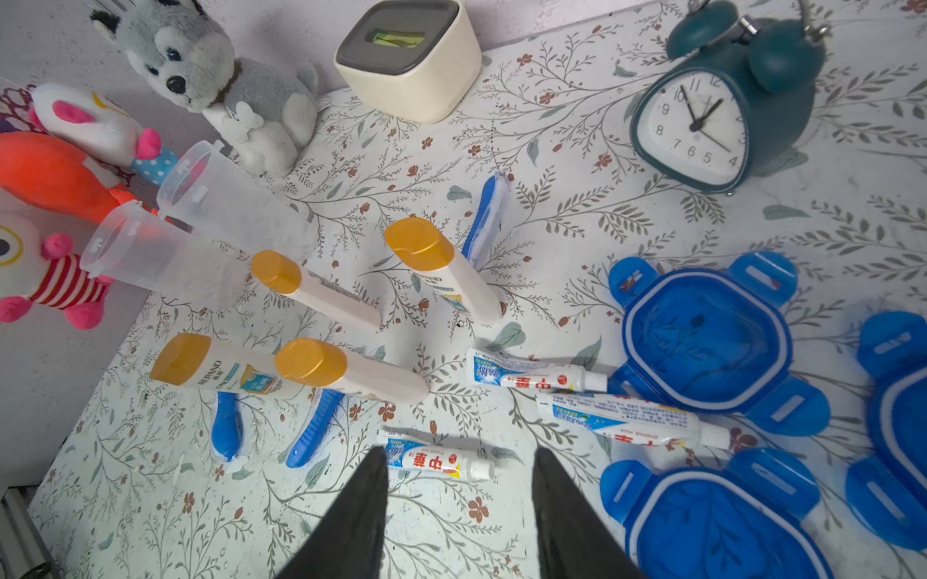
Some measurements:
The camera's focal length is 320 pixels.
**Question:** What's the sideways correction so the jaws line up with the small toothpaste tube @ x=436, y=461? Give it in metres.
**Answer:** Left: 0.02 metres.

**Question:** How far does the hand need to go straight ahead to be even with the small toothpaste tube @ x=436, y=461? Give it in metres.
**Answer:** About 0.09 metres.

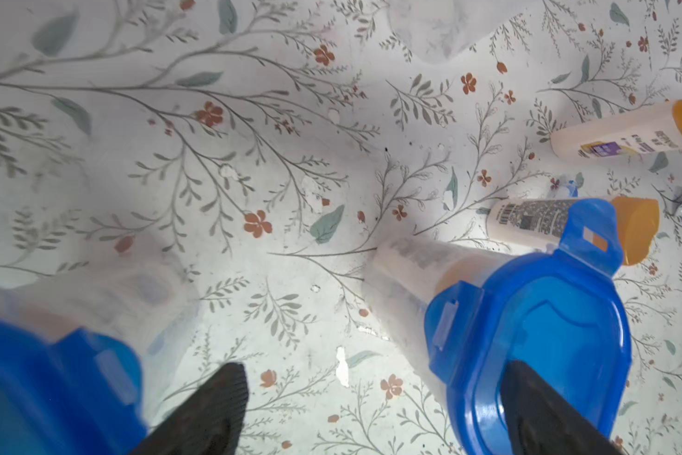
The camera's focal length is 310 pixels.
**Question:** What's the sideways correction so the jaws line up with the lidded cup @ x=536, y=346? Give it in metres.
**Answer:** Right: 0.06 metres.

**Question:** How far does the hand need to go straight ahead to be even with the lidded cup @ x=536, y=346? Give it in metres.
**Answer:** About 0.02 metres.

